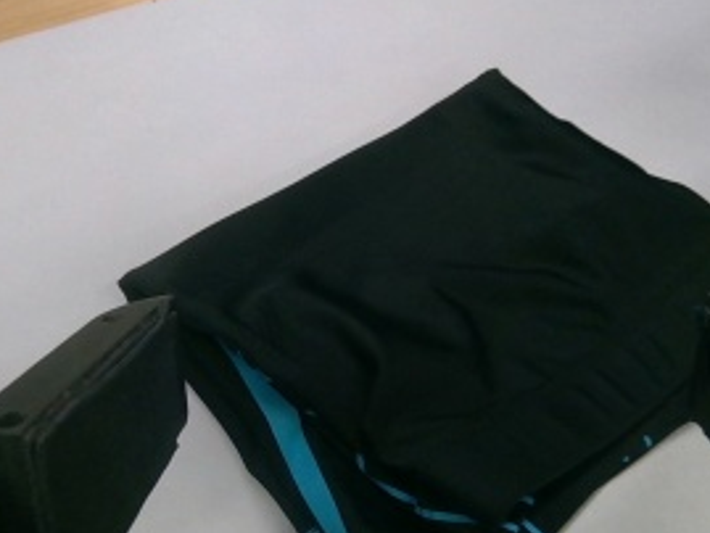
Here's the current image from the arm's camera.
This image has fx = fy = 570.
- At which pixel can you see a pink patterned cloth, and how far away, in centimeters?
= not in view
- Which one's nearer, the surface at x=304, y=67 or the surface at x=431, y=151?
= surface at x=431, y=151
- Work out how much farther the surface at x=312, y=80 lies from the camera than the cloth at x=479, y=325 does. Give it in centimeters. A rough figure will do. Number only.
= 11
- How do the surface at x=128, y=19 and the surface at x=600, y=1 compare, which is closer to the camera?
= surface at x=128, y=19
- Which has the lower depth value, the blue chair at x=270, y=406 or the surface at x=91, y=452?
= no blue chair in this image
